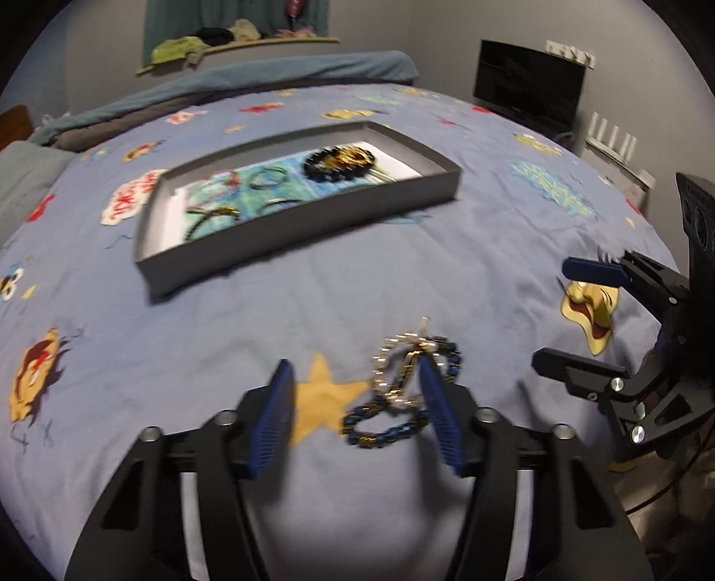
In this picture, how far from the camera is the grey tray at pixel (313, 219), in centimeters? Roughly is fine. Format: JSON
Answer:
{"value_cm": 20}
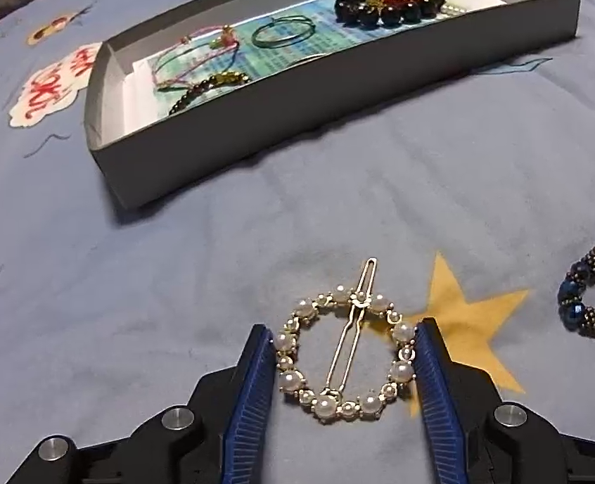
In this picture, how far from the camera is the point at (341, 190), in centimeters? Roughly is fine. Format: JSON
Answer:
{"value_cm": 16}
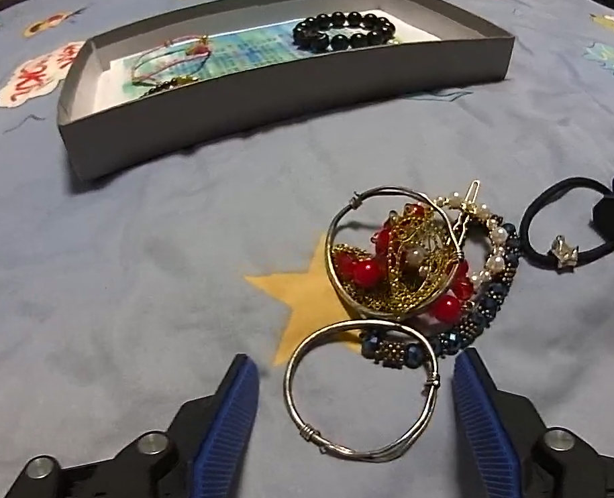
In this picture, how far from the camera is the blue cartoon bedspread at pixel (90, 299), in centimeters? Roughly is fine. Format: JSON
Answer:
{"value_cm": 14}
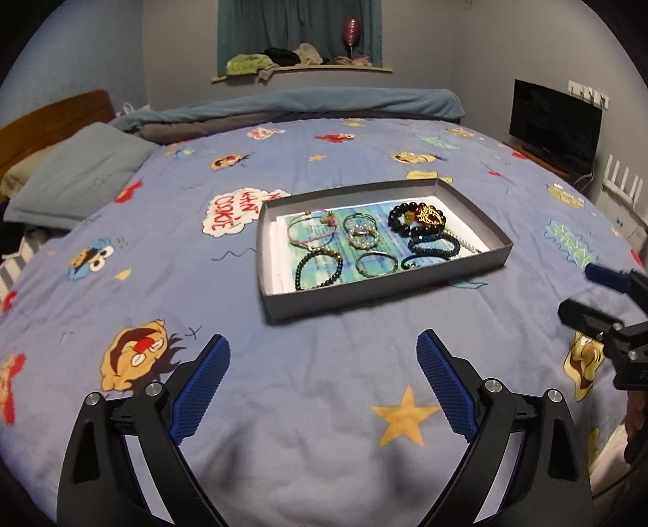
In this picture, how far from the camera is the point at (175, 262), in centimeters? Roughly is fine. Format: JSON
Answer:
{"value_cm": 30}
